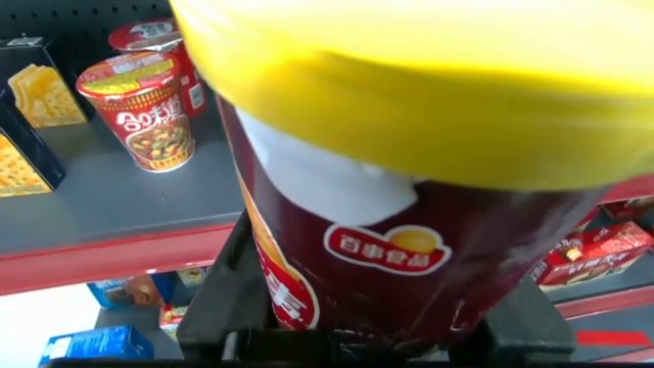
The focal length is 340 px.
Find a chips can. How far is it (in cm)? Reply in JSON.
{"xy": [128, 85], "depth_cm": 30.8}
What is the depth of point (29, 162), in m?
0.329
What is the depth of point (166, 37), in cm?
38.9
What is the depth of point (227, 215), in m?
0.336
